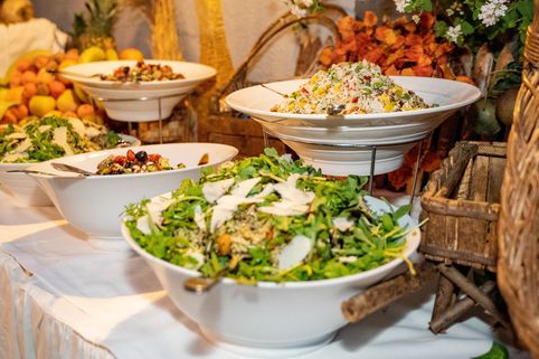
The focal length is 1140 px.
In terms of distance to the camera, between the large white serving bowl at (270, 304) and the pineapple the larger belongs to the pineapple.
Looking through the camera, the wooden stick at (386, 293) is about 1.6 m away.
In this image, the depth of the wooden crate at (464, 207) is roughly 1.6 m.
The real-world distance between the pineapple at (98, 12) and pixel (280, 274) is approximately 1.7 m.
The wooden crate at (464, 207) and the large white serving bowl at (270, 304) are 0.3 m apart.
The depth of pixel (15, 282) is 1.9 m.
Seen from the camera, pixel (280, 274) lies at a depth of 1.5 m.
